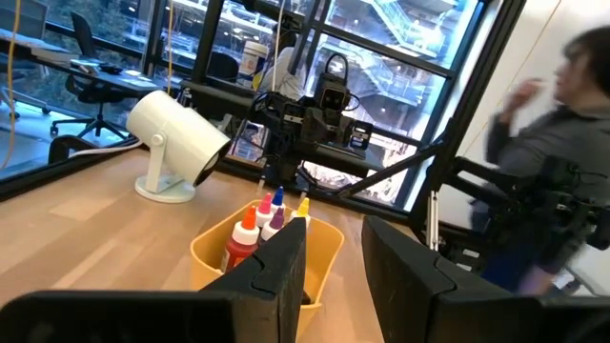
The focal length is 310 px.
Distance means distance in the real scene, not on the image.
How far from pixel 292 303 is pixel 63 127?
376.2 centimetres

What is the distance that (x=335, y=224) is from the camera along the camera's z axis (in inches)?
26.93

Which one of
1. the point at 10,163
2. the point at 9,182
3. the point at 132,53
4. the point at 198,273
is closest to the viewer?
the point at 198,273

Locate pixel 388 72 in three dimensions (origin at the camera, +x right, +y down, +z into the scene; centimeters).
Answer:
(81.5, -102.6, 310.8)

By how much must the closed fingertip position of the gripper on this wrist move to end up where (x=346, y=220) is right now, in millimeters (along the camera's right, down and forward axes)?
(81, 89, 614)

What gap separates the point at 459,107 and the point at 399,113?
105.38 inches

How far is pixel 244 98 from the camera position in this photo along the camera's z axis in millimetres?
1099

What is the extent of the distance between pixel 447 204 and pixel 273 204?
2.140 feet

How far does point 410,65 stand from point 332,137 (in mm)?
2830

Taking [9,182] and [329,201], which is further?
[329,201]

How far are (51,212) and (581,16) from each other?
3197 millimetres

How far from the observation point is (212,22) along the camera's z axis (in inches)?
41.56

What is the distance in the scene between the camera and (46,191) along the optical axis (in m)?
0.45

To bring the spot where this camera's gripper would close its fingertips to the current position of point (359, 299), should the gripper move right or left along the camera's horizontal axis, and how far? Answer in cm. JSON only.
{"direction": "right", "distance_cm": 6.5}

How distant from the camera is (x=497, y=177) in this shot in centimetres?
80.1

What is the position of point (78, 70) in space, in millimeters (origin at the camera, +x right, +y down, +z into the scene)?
(-1385, -626, 1845)

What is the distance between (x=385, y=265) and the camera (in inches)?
3.33

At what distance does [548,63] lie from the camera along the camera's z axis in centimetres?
234.2

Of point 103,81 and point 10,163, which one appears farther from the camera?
point 10,163

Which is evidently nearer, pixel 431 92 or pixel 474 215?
pixel 474 215

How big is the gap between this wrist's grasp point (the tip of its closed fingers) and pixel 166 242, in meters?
0.39

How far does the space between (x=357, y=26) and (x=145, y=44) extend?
6.713 ft

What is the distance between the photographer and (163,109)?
50.6 cm

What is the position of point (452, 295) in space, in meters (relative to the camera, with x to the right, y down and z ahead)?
(0.026, 0.022, 0.055)

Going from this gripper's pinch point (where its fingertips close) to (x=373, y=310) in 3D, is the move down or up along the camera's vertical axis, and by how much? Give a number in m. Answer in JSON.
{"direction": "down", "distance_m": 0.171}

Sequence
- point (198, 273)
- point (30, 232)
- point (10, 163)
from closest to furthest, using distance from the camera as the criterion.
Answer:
point (198, 273)
point (30, 232)
point (10, 163)

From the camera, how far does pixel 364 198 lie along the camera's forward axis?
853 mm
